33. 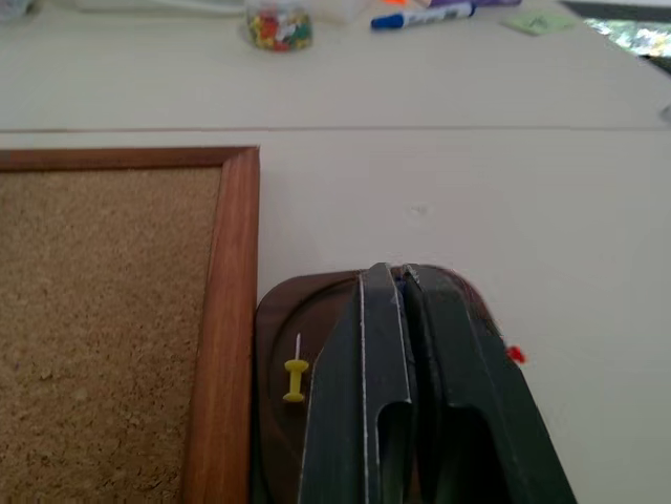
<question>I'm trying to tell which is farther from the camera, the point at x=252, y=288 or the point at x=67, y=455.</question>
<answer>The farther one is the point at x=252, y=288.</answer>
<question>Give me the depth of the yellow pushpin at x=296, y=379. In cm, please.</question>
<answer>The depth is 14 centimeters.</answer>
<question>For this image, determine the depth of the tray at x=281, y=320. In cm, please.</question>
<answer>15 centimeters, roughly.</answer>
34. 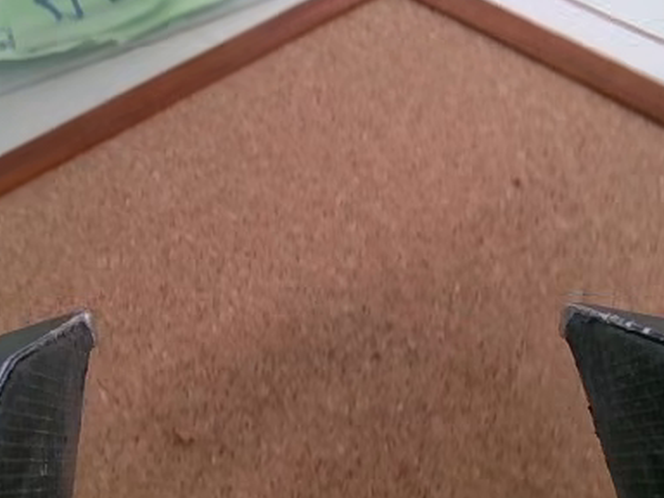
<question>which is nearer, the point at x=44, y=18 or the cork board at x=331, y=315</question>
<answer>The cork board at x=331, y=315 is closer to the camera.</answer>
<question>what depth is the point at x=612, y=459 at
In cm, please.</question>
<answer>I'd estimate 9 centimeters.</answer>
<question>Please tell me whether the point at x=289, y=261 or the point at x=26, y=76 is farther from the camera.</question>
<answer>It would be the point at x=26, y=76.</answer>
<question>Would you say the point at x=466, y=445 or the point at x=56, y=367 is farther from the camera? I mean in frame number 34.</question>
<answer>The point at x=466, y=445.</answer>
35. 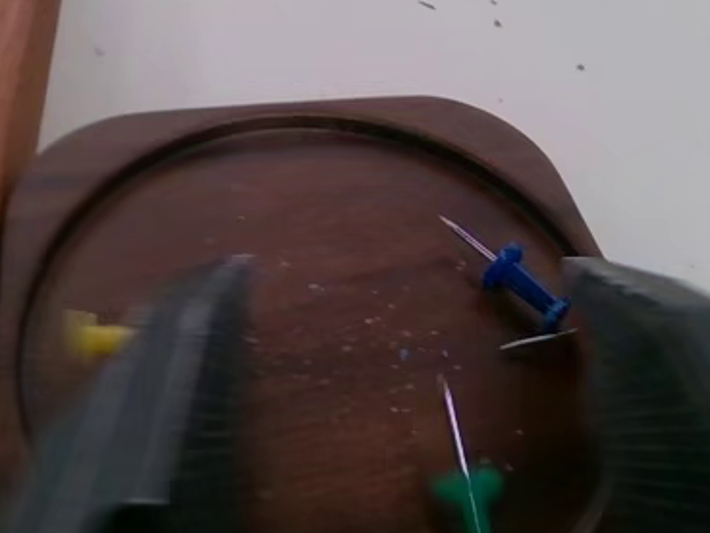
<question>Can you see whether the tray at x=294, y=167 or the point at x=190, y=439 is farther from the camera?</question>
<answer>That would be the tray at x=294, y=167.</answer>
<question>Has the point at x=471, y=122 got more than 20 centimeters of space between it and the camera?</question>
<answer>No</answer>
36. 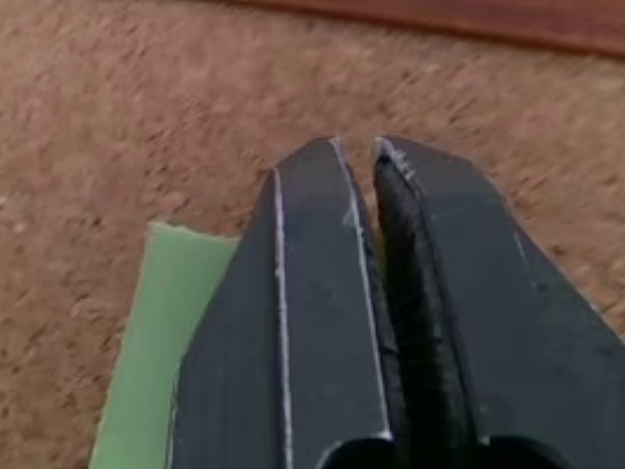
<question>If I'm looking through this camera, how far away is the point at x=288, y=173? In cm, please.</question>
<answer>The depth is 9 centimeters.</answer>
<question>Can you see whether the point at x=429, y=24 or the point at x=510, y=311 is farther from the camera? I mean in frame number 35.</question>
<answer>The point at x=429, y=24, I'd say.</answer>
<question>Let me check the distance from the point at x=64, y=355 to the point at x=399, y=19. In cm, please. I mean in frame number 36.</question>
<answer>I'd say 7 centimeters.</answer>
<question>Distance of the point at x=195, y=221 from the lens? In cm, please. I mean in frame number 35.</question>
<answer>The camera is 12 centimeters from the point at x=195, y=221.</answer>
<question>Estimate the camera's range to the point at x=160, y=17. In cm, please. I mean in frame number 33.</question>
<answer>Around 40 centimeters.</answer>
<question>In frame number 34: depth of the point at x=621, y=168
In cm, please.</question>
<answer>About 23 centimeters from the camera.</answer>
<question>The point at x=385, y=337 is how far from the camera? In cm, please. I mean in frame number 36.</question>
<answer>7 centimeters or so.</answer>
